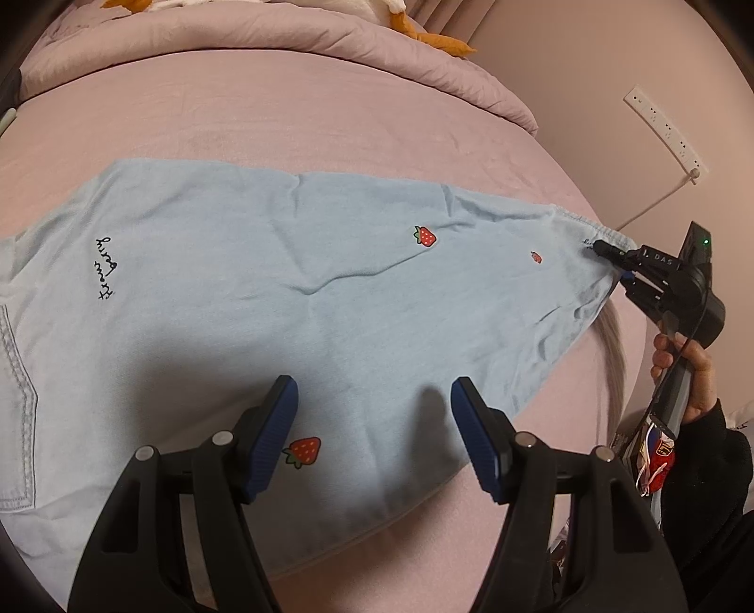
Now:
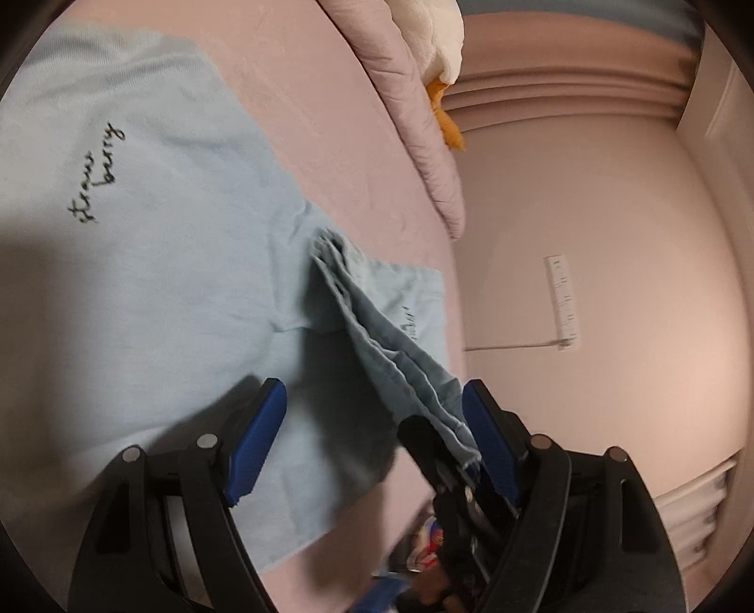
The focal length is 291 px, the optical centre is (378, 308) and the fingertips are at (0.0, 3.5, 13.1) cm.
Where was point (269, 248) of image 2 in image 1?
[276, 230]
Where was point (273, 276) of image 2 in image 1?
[287, 248]
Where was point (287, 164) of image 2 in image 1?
[265, 163]
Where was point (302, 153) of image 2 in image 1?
[281, 146]
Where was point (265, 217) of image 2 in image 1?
[259, 211]
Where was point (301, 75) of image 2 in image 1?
[248, 100]
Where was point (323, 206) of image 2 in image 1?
[331, 169]
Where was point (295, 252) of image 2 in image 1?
[304, 219]
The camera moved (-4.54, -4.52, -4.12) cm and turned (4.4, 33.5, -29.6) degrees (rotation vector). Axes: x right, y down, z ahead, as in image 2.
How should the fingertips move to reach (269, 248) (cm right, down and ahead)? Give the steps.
In image 1: (276, 230)
Lens distortion: small
Without the rotation = (276, 230) rotated by (-4.4, -33.5, 29.6) degrees = (103, 113)
Parallax in x = 103 − 269 = -166 px
Pixels from centre = 103 − 378 = -275 px
Depth = (focal length × move right − pixels from centre × move ahead) ÷ parallax = (291 × (-4.54) − (-275) × (-4.12)) ÷ (-166) = (-1321.14 − 1133) ÷ (-166) = -2454.14 ÷ (-166) = 14.8 cm
Right of the camera ≈ -5.9 cm
Down from the camera ≈ -3.3 cm
From the fingertips = (right, down, depth) − fingertips = (-5.9, -3.3, 14.8) − (0.0, 3.5, 13.1) = (-5.9, -6.8, 1.7) cm
Between the fingers? no
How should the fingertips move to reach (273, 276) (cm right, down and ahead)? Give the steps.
In image 1: (287, 248)
Lens distortion: small
Without the rotation = (287, 248) rotated by (-4.4, -33.5, 29.6) degrees = (105, 144)
Parallax in x = 105 − 273 = -168 px
Pixels from centre = 105 − 378 = -273 px
Depth = (focal length × move right − pixels from centre × move ahead) ÷ parallax = (291 × (-4.54) − (-273) × (-4.12)) ÷ (-168) = (-1321.14 − 1124.76) ÷ (-168) = -2445.9 ÷ (-168) = 14.6 cm
Right of the camera ≈ -5.5 cm
Down from the camera ≈ -1.7 cm
From the fingertips = (right, down, depth) − fingertips = (-5.5, -1.7, 14.6) − (0.0, 3.5, 13.1) = (-5.5, -5.2, 1.5) cm
Between the fingers? no
